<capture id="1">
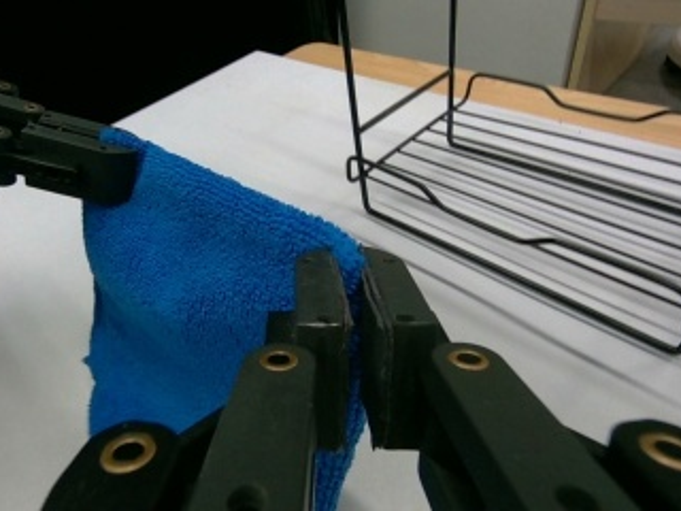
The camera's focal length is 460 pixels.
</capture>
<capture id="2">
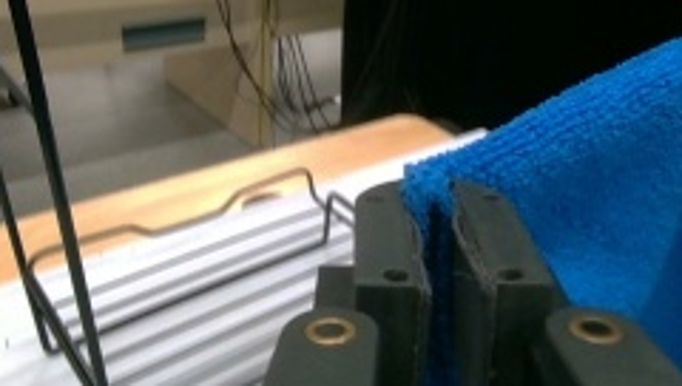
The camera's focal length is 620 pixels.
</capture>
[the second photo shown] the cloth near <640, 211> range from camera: 14.2cm.
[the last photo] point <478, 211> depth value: 9.3cm.
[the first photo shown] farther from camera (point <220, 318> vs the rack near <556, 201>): The rack near <556, 201>.
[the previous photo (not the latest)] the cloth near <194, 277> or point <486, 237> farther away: Point <486, 237>.
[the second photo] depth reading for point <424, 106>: 161.8cm.
